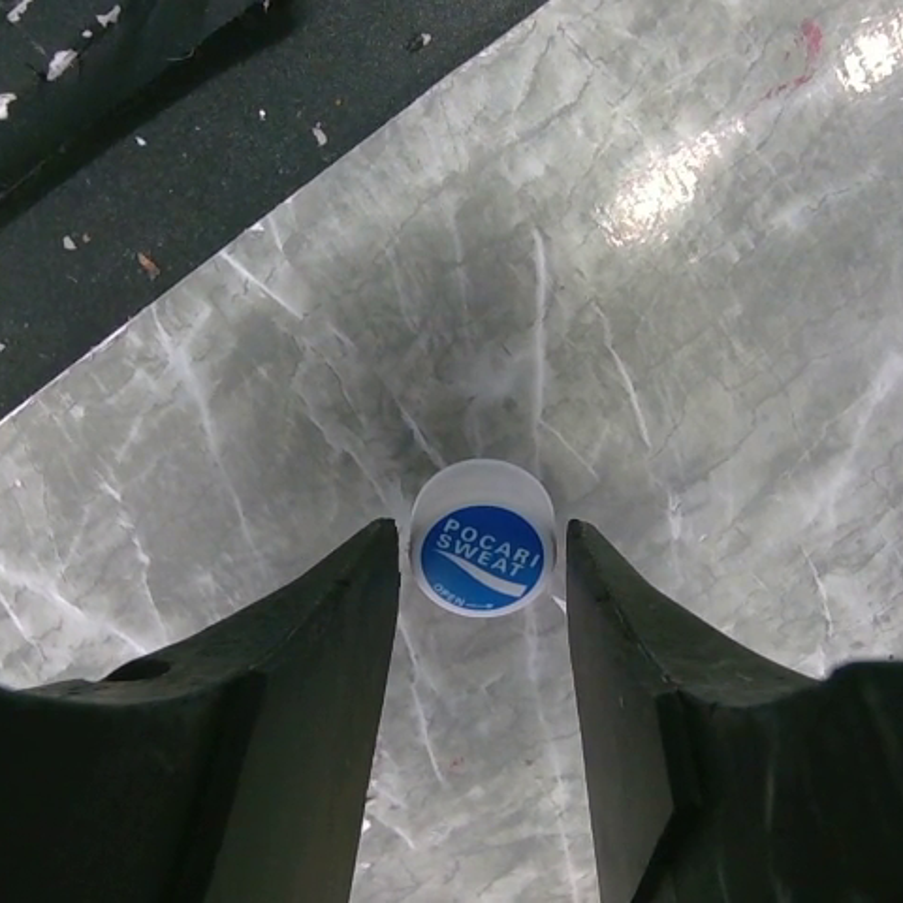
Measured across, the blue cap @ 480,554 comes to 0.9 in.
In this image, the depth of the blue cap @ 480,554 is roughly 5.6 in.
